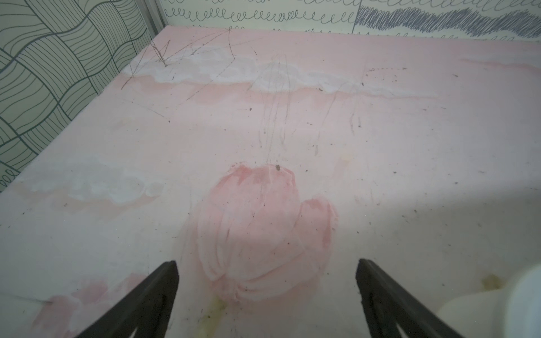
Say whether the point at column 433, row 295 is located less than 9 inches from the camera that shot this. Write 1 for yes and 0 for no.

1

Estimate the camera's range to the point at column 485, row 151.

~7.1 inches

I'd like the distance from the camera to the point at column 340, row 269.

~5.4 inches

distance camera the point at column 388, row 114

~8.5 inches

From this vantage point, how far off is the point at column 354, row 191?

~6.5 inches

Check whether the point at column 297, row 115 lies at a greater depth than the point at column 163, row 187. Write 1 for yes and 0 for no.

1

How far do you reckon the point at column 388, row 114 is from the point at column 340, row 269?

~6.7 inches

